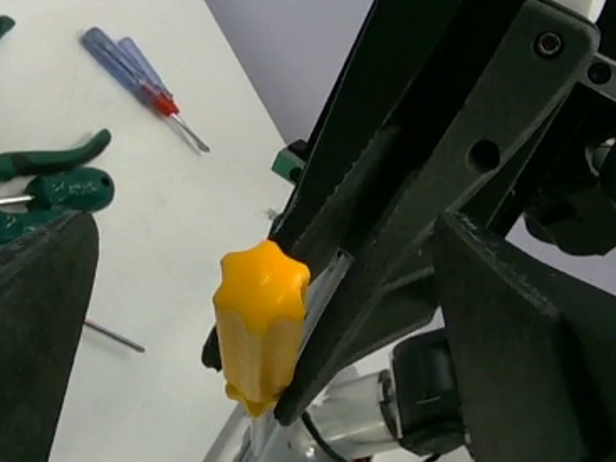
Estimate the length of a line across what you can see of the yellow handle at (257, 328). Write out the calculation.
True span ≈ 1.7 cm
Opposite edges: (216, 324), (302, 333)
Span in pixels = √((302 − 216)² + (333 − 324)²) = 86 px
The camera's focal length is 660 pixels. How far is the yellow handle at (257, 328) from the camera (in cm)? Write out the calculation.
Depth = focal length × true span ÷ span in pixels = 660 × 1.7 ÷ 86 = 13.0 cm
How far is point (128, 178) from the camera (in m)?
0.528
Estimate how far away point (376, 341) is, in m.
0.186
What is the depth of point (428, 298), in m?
0.200
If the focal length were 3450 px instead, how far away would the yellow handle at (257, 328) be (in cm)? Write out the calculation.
Depth = focal length × true span ÷ span in pixels = 3450 × 1.7 ÷ 86 = 68.2 cm
